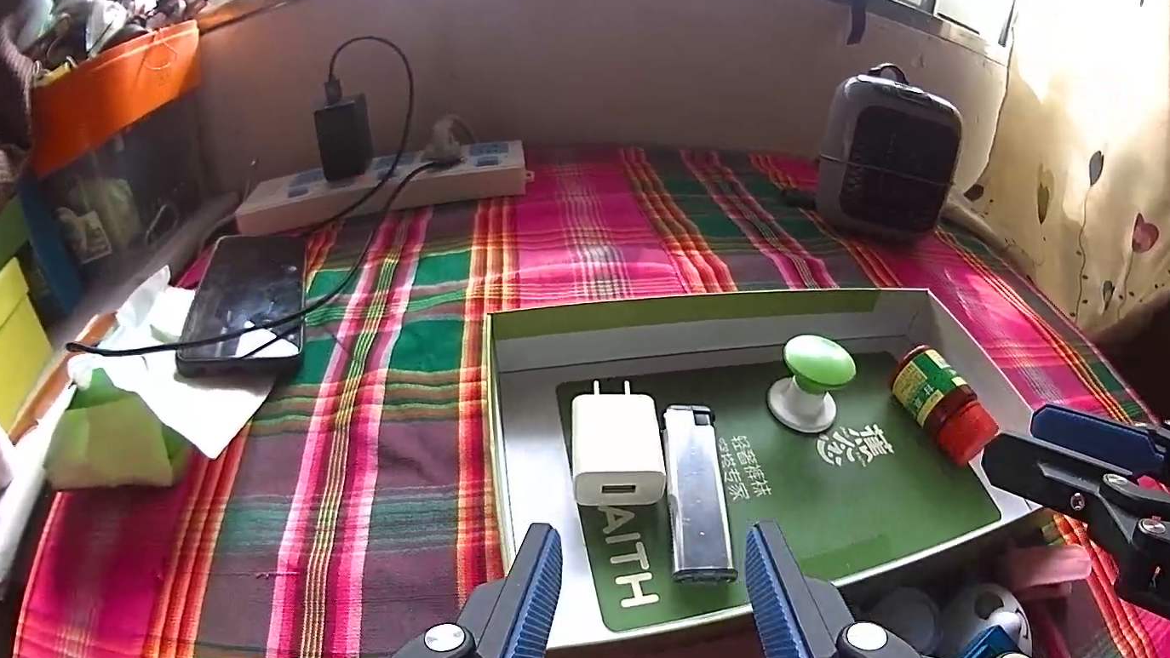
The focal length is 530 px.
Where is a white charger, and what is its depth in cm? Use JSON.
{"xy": [615, 431], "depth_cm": 19.4}
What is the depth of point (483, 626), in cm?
8.2
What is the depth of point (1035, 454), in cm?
12.8
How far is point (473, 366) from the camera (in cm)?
24.3
